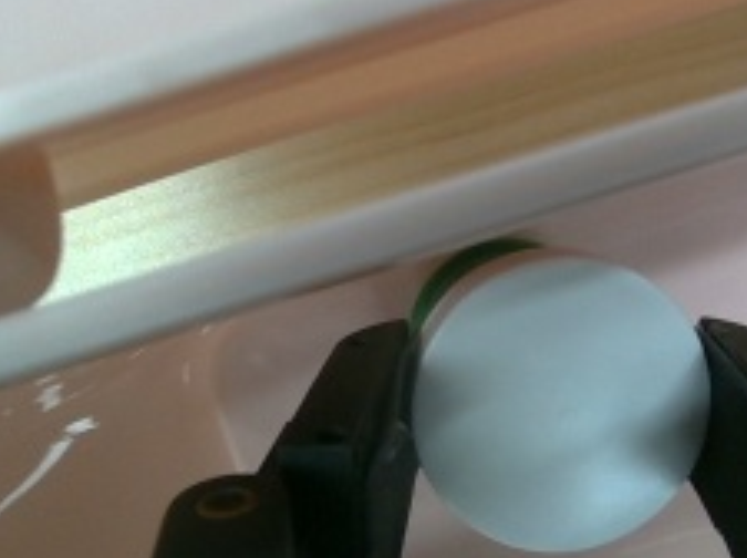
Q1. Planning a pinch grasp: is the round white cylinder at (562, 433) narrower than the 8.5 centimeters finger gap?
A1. yep

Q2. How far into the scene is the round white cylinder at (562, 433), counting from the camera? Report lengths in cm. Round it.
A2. 9

